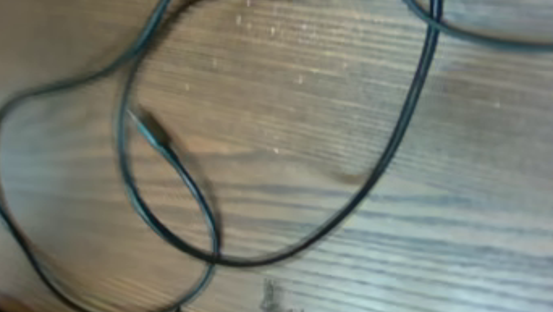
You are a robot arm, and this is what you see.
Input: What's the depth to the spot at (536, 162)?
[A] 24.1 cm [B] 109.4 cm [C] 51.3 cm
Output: A
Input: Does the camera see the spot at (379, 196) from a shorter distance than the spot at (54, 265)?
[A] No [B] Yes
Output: B
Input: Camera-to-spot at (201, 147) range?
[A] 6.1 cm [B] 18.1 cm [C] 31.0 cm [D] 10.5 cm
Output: C
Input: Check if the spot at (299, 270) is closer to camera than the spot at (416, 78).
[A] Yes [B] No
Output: B
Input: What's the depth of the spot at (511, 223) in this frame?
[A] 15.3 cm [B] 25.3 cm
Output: B
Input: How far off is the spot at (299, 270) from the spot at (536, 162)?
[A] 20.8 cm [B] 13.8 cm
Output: B
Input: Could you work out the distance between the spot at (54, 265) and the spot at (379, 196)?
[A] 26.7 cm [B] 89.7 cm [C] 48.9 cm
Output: A
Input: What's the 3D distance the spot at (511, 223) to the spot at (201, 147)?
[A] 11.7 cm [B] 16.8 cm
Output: B
